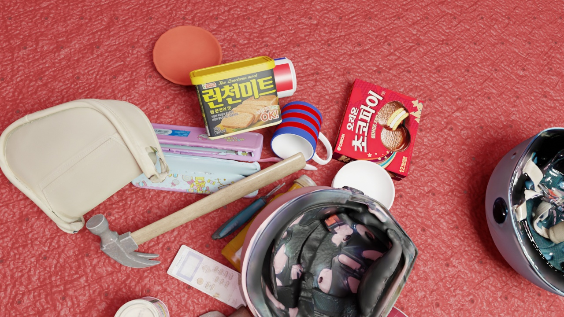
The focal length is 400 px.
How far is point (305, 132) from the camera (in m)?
0.655
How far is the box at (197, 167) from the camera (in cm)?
67.9
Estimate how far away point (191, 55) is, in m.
0.721
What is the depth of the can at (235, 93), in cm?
64.9
